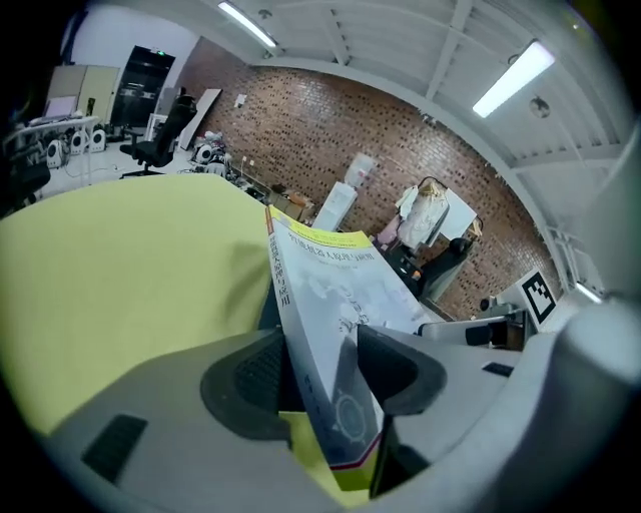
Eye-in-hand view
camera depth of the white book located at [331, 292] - 0.127m
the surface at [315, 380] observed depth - 0.075m
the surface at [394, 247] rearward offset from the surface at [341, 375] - 1.755m
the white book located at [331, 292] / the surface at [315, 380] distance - 0.068m
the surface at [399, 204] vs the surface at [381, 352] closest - the surface at [381, 352]
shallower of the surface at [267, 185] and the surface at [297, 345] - the surface at [297, 345]
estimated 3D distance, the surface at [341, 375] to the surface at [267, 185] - 3.010m
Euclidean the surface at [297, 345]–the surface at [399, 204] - 1.985m
